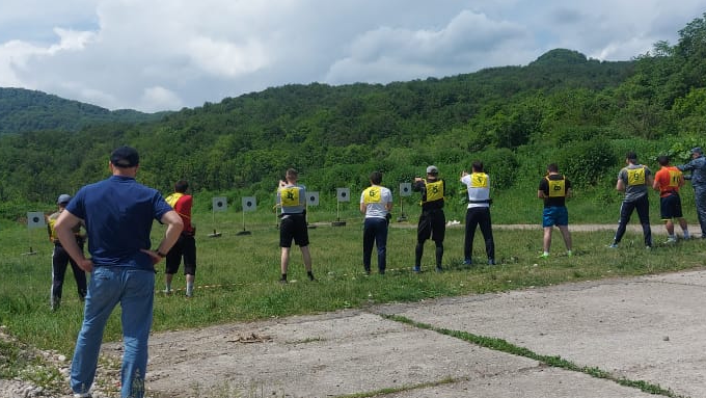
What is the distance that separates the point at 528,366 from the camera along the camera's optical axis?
5.79 meters

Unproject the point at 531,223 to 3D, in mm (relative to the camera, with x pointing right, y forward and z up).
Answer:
(5964, 24080, -840)

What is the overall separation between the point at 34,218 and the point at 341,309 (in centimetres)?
1837

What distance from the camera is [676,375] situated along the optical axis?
17.4ft

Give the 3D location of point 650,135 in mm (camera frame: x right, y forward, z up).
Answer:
(16693, 40343, 3541)

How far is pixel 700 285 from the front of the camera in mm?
9223

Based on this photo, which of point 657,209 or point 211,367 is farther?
point 657,209

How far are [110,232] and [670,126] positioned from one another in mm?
42914

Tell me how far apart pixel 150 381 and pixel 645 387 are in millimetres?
3890

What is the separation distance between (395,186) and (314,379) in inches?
1367

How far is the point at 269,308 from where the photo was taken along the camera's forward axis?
29.5 ft

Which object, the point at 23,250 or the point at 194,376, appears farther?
the point at 23,250

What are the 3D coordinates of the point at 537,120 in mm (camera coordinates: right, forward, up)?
(12937, 50657, 5514)

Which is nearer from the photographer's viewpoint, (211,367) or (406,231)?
(211,367)

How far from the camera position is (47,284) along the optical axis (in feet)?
43.9

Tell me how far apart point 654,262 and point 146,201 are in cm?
856

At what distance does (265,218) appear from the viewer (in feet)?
123

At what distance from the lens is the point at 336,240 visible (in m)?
21.2

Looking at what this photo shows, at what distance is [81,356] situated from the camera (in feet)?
17.4

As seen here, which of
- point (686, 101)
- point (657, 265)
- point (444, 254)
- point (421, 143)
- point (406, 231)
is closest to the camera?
point (657, 265)

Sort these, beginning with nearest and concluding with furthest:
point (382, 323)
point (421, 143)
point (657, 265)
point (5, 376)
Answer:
point (5, 376), point (382, 323), point (657, 265), point (421, 143)

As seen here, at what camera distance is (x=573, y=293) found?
30.1 feet

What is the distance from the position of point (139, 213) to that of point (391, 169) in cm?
3812
